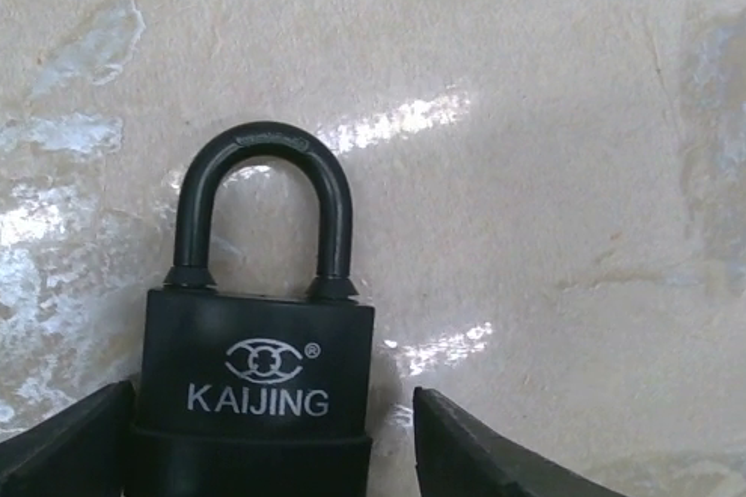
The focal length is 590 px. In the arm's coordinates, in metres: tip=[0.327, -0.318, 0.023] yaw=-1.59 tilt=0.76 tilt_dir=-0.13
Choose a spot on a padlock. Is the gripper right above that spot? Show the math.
Padlock: pixel (252, 398)
Going straight down, the gripper lands at: (271, 401)
Error right in the image ≈ -0.006 m
Error up in the image ≈ 0.005 m
Image right, in the arm's axes = (cos(yaw), sin(yaw)) = (cos(-1.59), sin(-1.59)) = (-0.019, -1.000)
Image up, in the arm's axes = (-sin(yaw), cos(yaw)) = (1.000, -0.019)
Move = error right × image right + error up × image up = -0.006 × (-0.019, -1.000) + 0.005 × (1.000, -0.019) = (0.005, 0.006) m
New position = tip + move = (0.327, -0.318) + (0.005, 0.006) = (0.332, -0.312) m
Distance to move = √(0.005² + 0.006²) = 0.008 m
Lined up (within 0.02 m)? 0.008 < 0.02, so yes
